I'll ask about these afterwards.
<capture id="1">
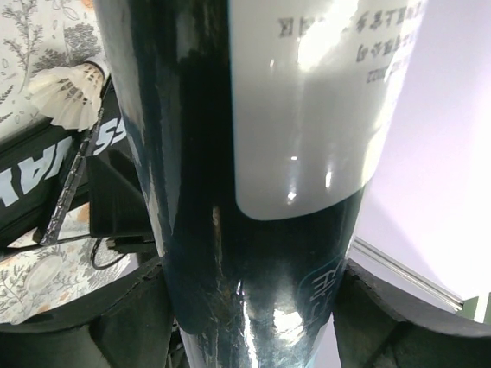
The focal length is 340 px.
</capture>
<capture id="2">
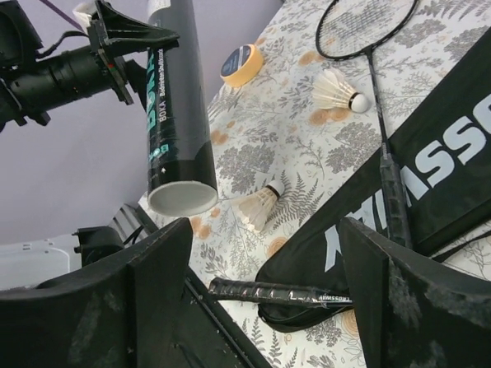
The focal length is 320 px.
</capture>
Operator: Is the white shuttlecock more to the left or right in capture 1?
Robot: left
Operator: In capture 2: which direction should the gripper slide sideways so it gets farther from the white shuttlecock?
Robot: left
